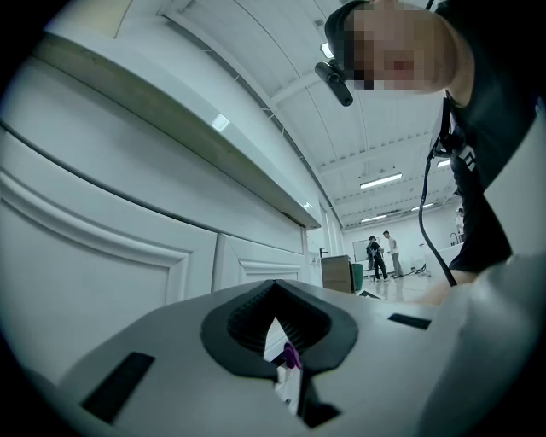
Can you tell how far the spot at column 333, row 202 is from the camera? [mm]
4104 mm

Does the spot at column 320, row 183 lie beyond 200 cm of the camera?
Yes

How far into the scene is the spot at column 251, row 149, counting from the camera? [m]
0.174 m

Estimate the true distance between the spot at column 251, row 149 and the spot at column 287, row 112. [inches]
90.4 in

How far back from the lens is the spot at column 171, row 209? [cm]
10.9 cm

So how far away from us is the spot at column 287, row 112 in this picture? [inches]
69.0 in

